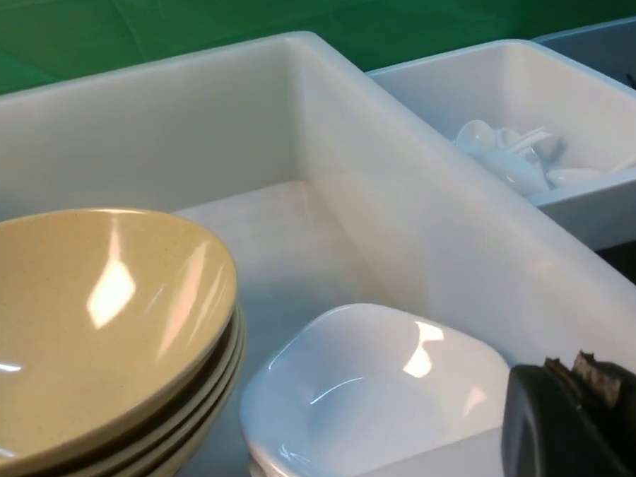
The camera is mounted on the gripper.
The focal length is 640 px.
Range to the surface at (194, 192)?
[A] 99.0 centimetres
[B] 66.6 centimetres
B
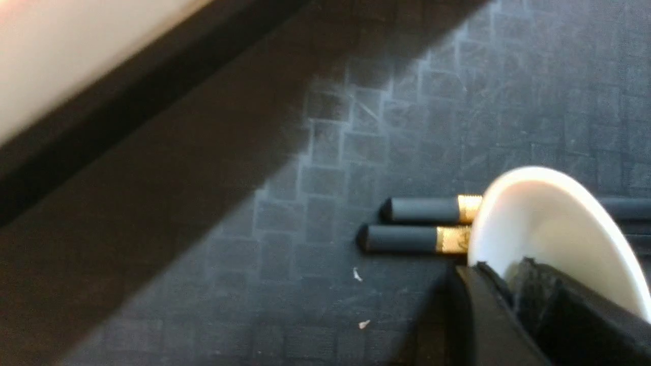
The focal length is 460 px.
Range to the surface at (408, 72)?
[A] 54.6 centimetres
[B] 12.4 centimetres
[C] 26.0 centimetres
B
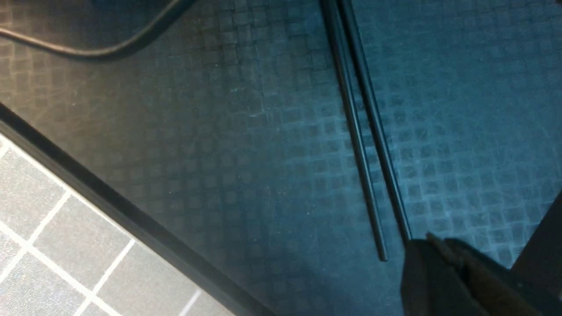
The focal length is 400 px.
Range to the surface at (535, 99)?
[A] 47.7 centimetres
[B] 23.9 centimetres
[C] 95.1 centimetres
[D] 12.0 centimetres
B
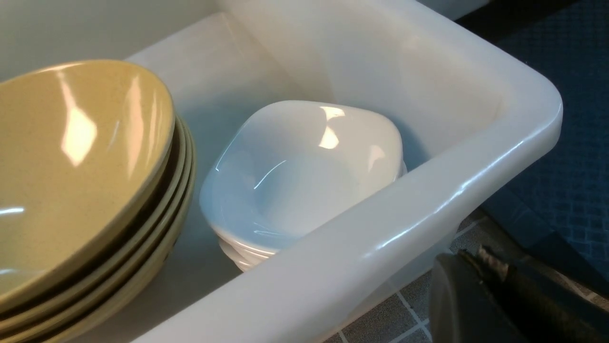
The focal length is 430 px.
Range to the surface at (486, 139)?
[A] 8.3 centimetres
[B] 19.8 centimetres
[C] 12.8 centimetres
B
